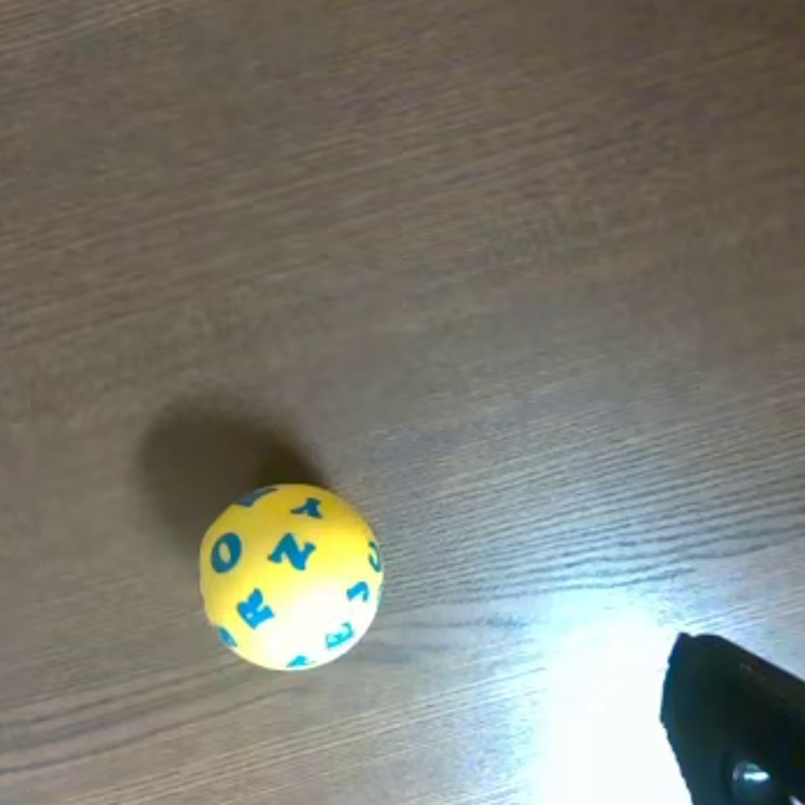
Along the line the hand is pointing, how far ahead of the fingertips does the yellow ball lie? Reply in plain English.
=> Measured along the approach axis, the fingertips are short of the yellow ball by 13.1 cm.
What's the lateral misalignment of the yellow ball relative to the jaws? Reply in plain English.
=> With respect to the gripper tips, the lateral displacement of the yellow ball is 1.1 cm left.
